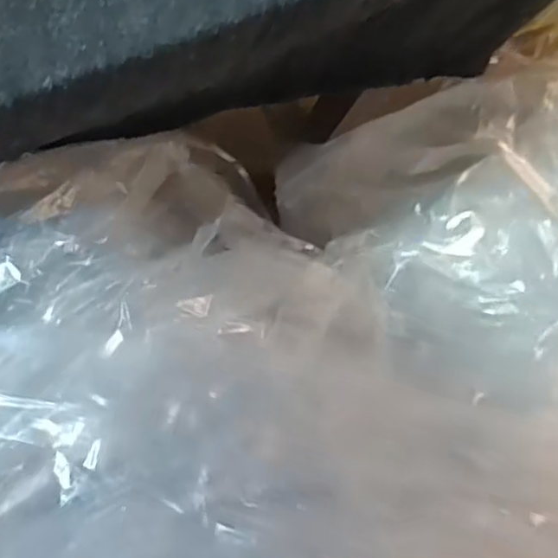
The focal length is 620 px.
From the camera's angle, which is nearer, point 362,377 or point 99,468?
point 99,468

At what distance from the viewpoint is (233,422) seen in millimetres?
413

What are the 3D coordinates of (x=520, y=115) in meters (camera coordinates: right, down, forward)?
(0.257, -0.184, 0.725)

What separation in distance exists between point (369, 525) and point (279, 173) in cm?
52.9

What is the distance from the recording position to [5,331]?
371 millimetres

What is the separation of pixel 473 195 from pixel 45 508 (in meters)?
0.57

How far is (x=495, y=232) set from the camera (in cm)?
74.5

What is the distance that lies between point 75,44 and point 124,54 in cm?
2.8

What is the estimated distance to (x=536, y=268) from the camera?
2.436 feet

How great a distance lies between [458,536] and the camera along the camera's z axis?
0.42 metres

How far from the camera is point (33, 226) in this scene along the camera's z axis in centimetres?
39.5

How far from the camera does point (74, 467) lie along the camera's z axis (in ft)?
1.17

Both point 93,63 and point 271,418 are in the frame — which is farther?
point 271,418

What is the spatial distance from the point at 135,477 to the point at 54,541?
0.05m

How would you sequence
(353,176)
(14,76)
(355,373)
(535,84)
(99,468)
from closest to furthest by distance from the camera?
1. (14,76)
2. (99,468)
3. (355,373)
4. (535,84)
5. (353,176)

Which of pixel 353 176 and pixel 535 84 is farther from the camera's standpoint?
pixel 353 176

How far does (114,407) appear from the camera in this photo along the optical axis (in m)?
0.38

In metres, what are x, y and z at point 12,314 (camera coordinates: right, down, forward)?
(-0.169, 0.023, 0.376)

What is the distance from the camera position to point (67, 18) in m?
0.31

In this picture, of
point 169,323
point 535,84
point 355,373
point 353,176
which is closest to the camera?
point 169,323

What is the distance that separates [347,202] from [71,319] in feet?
1.57

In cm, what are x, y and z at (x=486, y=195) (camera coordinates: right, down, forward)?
(22.2, -9.9, 74.4)

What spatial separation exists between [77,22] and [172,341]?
0.686ft
